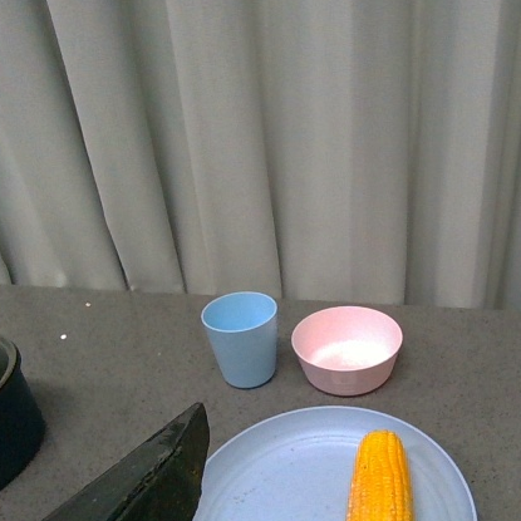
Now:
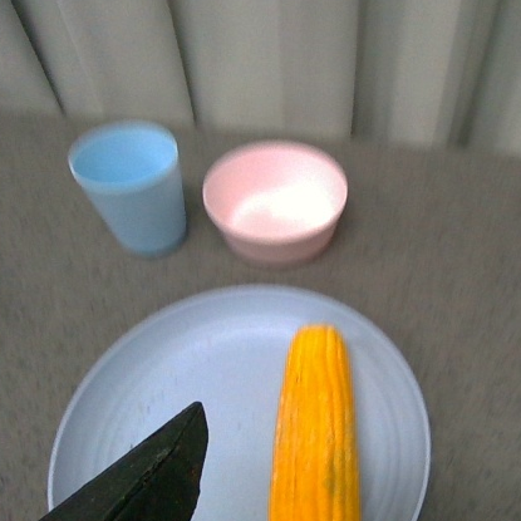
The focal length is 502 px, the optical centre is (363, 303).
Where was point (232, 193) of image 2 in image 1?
[314, 341]
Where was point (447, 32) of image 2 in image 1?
[474, 224]
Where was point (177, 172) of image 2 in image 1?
[275, 325]
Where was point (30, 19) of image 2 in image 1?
[178, 231]
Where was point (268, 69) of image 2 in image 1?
[341, 256]
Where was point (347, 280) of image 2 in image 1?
[403, 407]
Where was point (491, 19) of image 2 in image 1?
[508, 214]
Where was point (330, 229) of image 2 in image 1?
[390, 366]
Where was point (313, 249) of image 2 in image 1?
[375, 382]
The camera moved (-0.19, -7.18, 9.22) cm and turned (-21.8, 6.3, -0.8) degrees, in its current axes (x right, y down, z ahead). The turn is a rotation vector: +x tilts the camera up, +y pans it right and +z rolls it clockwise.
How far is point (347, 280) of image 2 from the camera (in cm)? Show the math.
Match in image 1: (403, 407)
Lens distortion: small
Without the rotation = (403, 407) rotated by (21.8, -6.3, 0.8) degrees = (347, 214)
Disparity in y = 214 - 280 = -66 px
Pixels from centre = 214 - 303 = -89 px
Depth = (focal length * move down - pixels from centre * move ahead) / disparity = (502 * (-7.18) - (-89) * 9.22) / (-66) = (-3604.36 - (-820.58)) / (-66) = -2783.78 / (-66) = 42.2 cm
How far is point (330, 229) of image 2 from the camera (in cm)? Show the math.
Match in image 1: (390, 366)
Lens distortion: small
Without the rotation = (390, 366) rotated by (21.8, -6.3, 0.8) degrees = (335, 172)
Disparity in y = 172 - 229 = -57 px
Pixels from centre = 172 - 303 = -131 px
Depth = (focal length * move down - pixels from centre * move ahead) / disparity = (502 * (-7.18) - (-131) * 9.22) / (-57) = (-3604.36 - (-1207.82)) / (-57) = -2396.54 / (-57) = 42.0 cm
